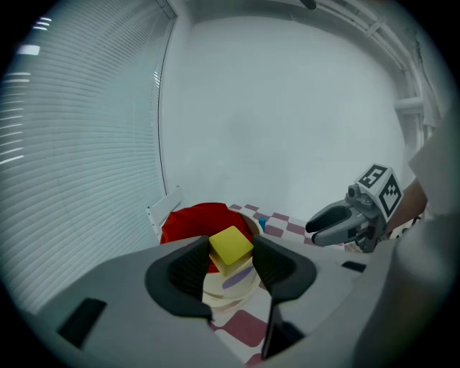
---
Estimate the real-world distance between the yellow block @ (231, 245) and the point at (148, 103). about 76.5 cm
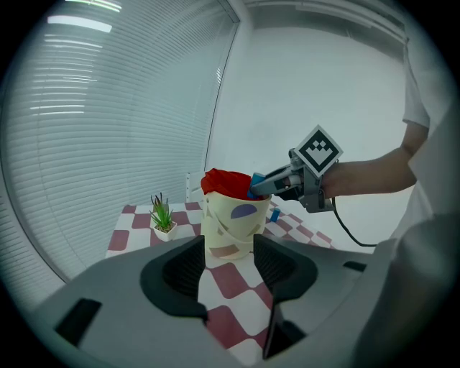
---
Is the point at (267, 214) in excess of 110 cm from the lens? no
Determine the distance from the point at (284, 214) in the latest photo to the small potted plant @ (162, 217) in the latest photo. about 58.0 cm
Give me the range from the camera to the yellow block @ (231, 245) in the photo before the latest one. about 10.3 cm
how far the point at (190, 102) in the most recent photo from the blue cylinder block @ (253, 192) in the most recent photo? about 65.7 cm
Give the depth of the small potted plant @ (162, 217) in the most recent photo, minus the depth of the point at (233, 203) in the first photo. -68.2 cm
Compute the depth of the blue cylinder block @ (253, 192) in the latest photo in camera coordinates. about 24.0 cm
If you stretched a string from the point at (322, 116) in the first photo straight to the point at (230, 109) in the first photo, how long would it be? about 72.7 cm
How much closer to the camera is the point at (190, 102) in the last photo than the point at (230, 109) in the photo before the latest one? 18.2 cm
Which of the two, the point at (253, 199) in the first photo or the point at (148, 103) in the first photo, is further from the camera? the point at (253, 199) in the first photo
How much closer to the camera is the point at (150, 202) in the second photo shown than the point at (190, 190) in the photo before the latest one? 42.2 cm
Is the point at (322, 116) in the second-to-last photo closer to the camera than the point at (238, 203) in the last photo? no
